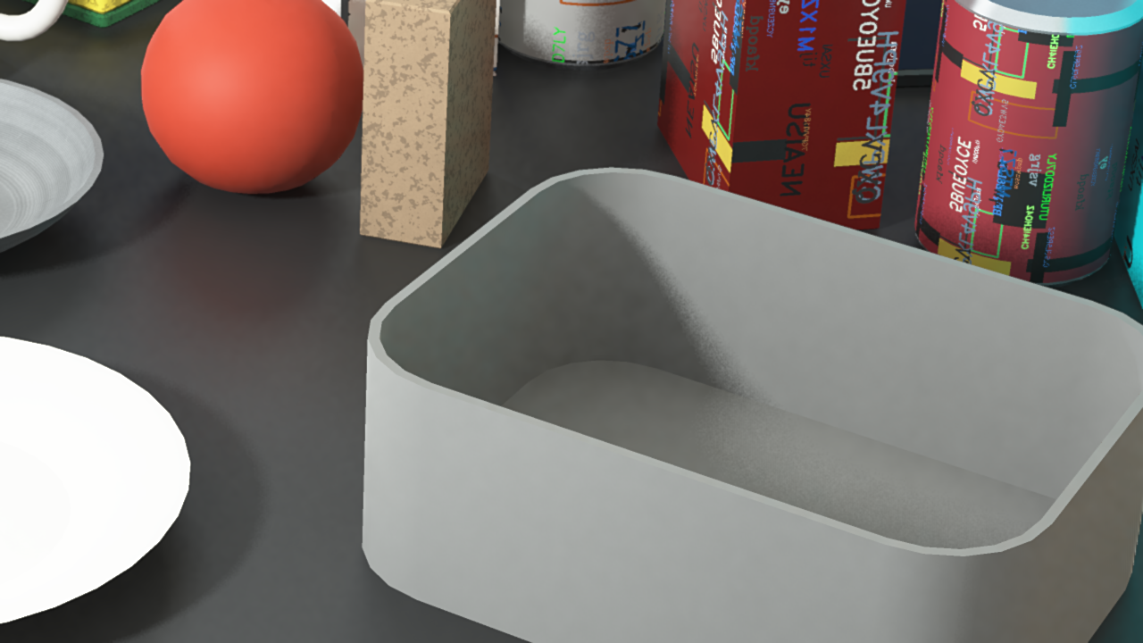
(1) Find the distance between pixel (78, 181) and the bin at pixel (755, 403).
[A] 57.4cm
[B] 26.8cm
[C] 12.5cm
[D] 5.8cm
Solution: [B]
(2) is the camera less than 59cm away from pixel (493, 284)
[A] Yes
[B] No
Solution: [B]
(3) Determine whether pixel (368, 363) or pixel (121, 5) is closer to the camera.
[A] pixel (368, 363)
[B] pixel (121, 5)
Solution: [A]
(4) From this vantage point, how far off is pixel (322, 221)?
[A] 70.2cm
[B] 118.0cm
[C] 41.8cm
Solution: [B]
